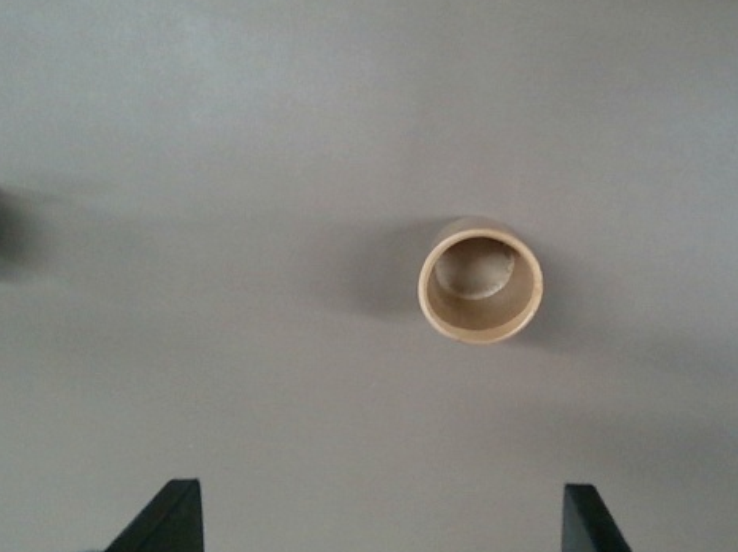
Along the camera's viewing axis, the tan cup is 0.522 m out.
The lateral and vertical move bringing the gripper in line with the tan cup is 0.057 m to the right and 0.013 m up.
